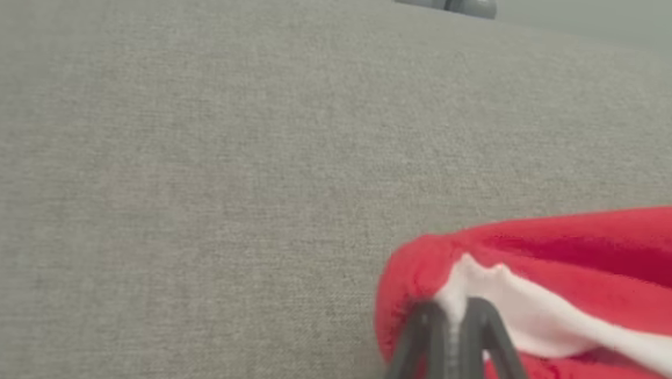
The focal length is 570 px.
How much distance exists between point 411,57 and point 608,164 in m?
0.102

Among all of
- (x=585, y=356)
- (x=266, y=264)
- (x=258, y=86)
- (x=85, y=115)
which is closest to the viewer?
(x=585, y=356)

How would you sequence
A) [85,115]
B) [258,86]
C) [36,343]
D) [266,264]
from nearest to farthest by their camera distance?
1. [36,343]
2. [266,264]
3. [85,115]
4. [258,86]

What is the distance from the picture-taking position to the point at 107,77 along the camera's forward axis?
0.219 metres

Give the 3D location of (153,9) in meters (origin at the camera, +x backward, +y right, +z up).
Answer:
(-0.257, -0.072, 0.072)

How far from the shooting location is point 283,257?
171 millimetres

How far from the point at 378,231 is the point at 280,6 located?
0.467ft

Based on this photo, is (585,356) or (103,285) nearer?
(585,356)

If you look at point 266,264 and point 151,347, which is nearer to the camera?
point 151,347

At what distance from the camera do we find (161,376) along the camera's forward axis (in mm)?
142

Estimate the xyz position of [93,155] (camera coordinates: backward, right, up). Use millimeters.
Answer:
(-190, -71, 10)

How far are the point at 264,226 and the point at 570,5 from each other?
0.560 m

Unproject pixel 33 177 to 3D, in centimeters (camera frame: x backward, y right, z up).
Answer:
(-18.0, -8.3, 0.3)

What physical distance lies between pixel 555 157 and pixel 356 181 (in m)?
0.088

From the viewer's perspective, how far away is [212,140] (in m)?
0.202

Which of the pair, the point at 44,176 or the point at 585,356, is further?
the point at 44,176

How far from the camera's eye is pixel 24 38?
9.01 inches

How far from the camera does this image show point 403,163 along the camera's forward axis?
209mm

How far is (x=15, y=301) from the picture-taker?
150 mm

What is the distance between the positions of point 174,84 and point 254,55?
3.8 centimetres

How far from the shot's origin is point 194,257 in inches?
6.56

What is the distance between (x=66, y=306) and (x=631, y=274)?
0.456ft

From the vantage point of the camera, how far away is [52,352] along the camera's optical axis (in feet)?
0.468
